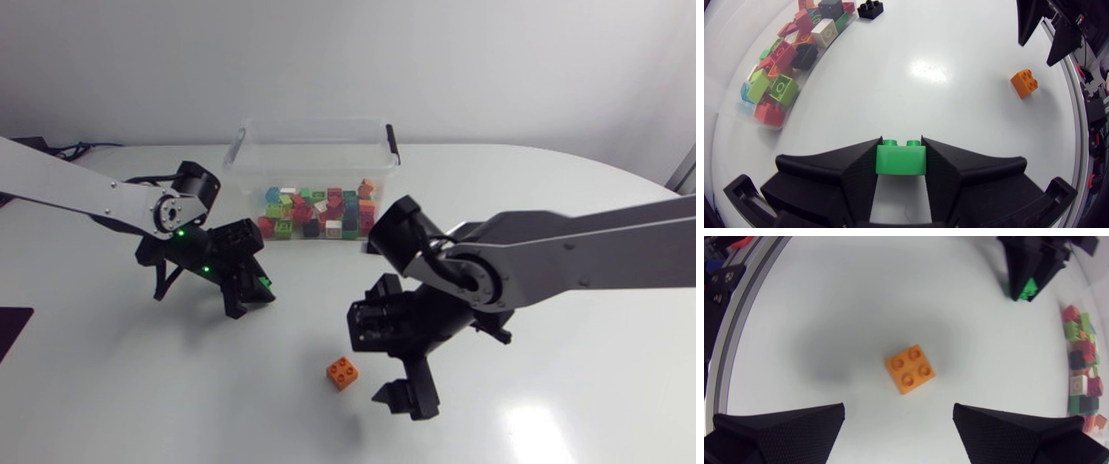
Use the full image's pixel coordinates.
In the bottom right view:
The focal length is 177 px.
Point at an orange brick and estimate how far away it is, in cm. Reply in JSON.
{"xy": [911, 369], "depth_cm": 14.5}
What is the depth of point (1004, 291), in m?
0.204
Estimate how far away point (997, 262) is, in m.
0.216
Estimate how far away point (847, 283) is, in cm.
17.4
